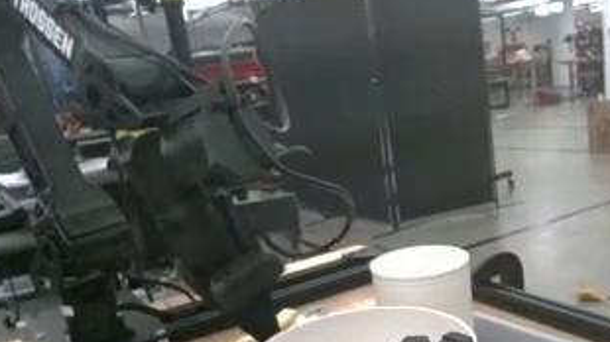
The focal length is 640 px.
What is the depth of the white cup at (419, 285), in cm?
53.2
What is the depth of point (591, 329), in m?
0.57
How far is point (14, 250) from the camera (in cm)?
100.8
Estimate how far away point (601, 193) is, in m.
4.30
